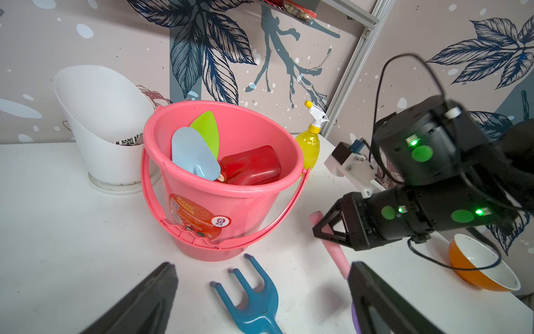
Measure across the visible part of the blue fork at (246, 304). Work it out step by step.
Actual size ≈ 6.9 cm
Edges: (231, 315), (275, 286)
Size in pixels = √((275 − 231)² + (315 − 286)²) = 53 px
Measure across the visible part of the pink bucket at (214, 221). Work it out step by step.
Actual size ≈ 22.7 cm
Edges: (154, 216), (274, 122)
Size in pixels = √((274 − 154)² + (216 − 122)²) = 152 px
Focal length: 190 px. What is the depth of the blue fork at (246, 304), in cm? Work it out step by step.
Depth = focal length × actual size ÷ size in pixels = 190 × 6.9 ÷ 53 = 24.7 cm
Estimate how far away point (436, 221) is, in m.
0.19
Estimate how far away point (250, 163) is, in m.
0.32
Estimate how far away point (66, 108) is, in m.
0.25
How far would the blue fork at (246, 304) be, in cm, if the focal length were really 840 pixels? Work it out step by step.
Depth = focal length × actual size ÷ size in pixels = 840 × 6.9 ÷ 53 = 109.4 cm
